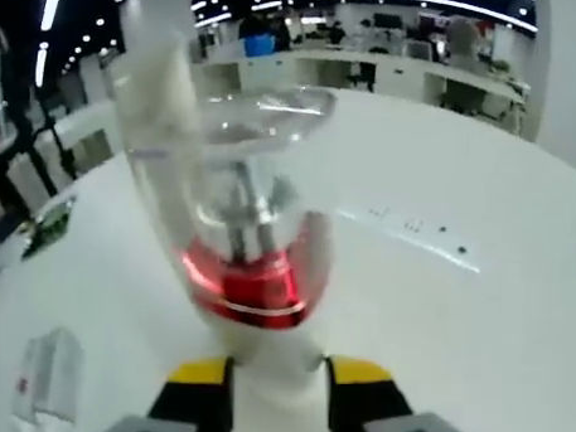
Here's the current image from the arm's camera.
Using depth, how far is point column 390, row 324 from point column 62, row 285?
roughly 35.6 centimetres
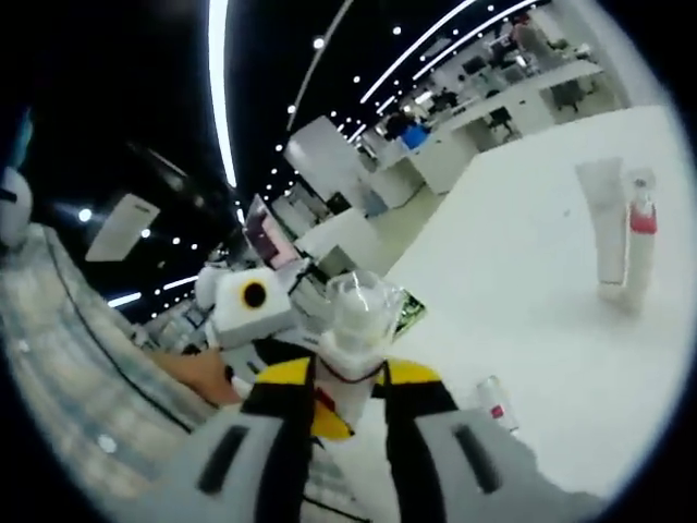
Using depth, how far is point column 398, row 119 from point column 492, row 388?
roughly 388.7 centimetres
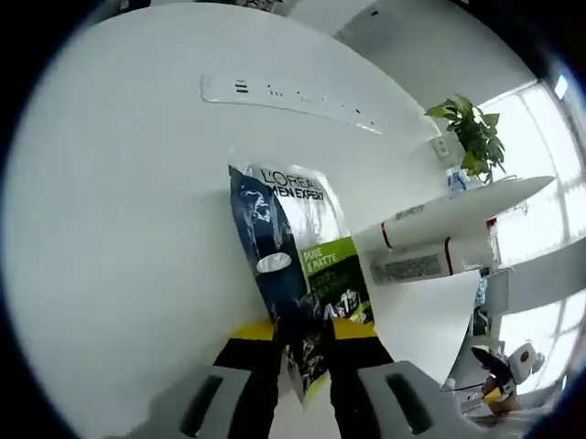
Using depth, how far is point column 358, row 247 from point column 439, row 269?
roughly 8.0 centimetres
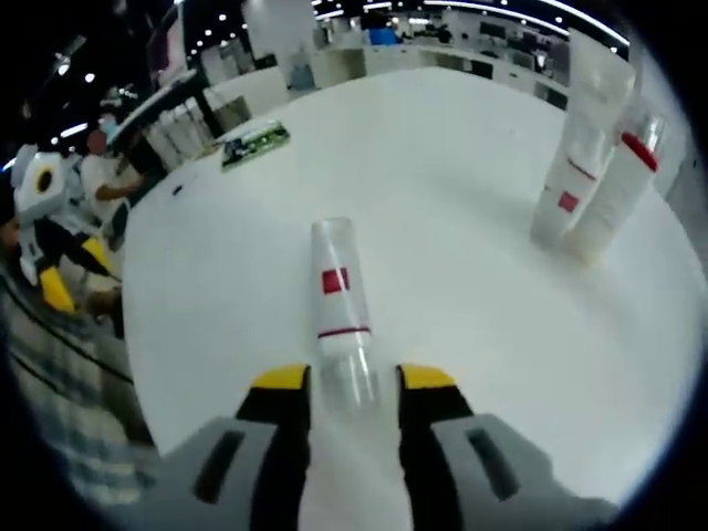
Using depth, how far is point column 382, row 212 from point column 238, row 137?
roughly 35.3 centimetres
